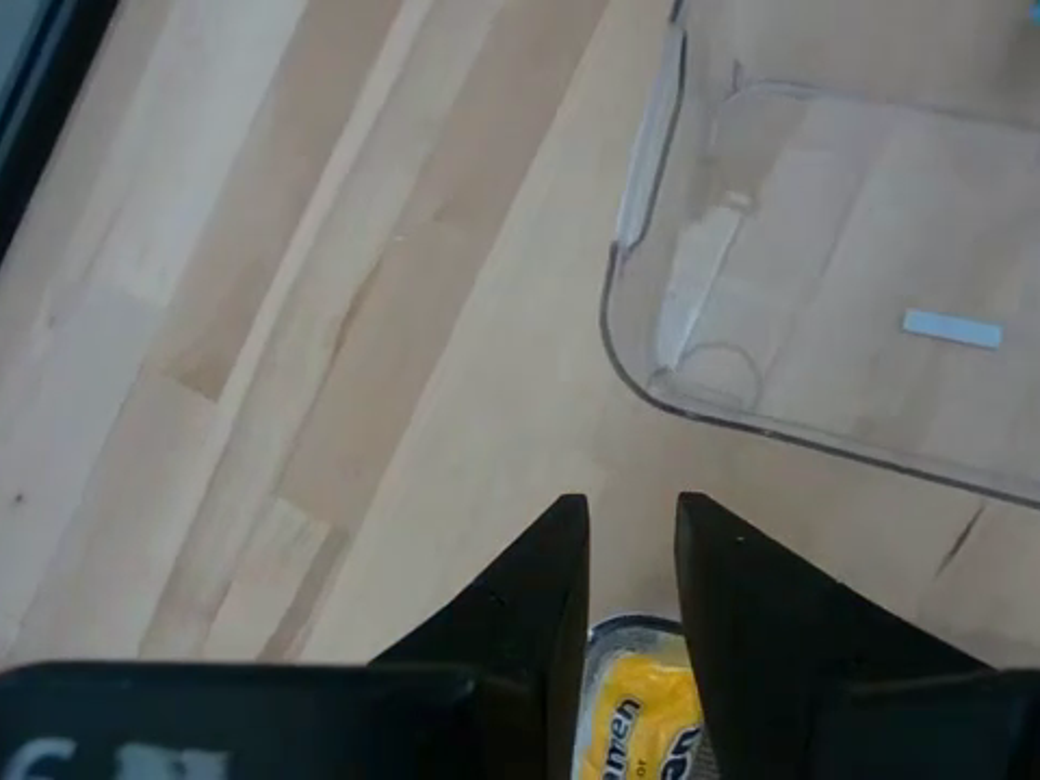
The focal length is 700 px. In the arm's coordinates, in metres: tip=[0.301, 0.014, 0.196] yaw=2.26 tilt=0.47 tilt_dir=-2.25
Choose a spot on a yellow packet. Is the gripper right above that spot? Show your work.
Yellow packet: pixel (638, 698)
Where the gripper would land: (637, 491)
Error right in the picture ≈ 0.001 m
Error up in the picture ≈ -0.057 m
Picture right, in the arm's axes = (cos(yaw), sin(yaw)) = (cos(2.26), sin(2.26)) = (-0.636, 0.772)
Picture up, in the arm's axes = (-sin(yaw), cos(yaw)) = (-0.772, -0.636)
Move = error right × picture right + error up × picture up = 0.001 × (-0.636, 0.772) + (-0.057) × (-0.772, -0.636) = (0.043, 0.037) m
New position = tip + move = (0.301, 0.014) + (0.043, 0.037) = (0.344, 0.051) m
Length of the move = √(0.043² + 0.037²) = 0.057 m
Lined up (within 0.02 m)? 0.057 ≥ 0.02, so no
